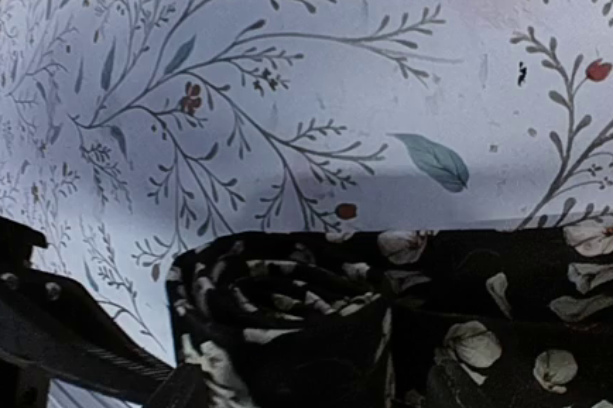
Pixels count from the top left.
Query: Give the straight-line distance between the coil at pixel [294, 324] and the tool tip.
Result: approx. 0.014 m
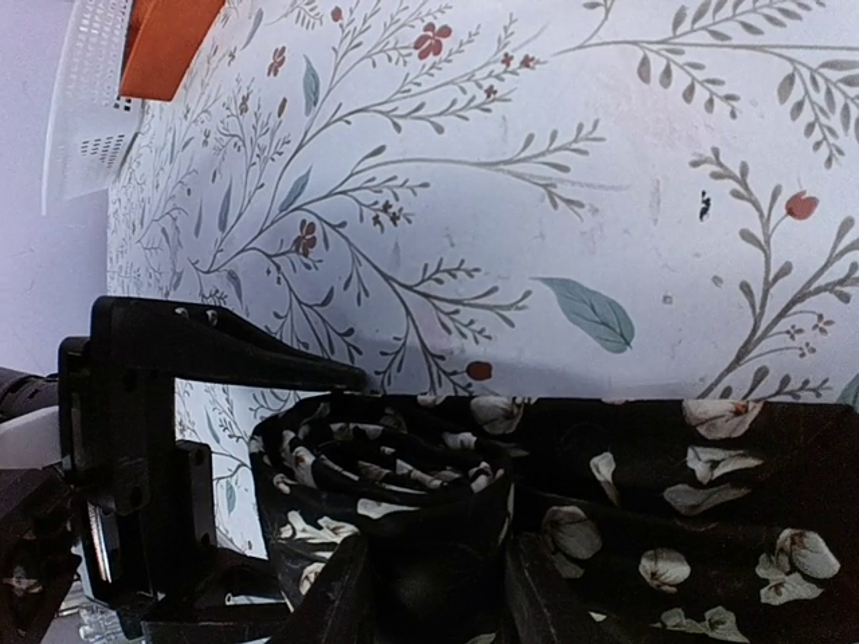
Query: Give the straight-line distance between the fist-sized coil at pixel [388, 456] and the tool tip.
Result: approx. 0.026 m
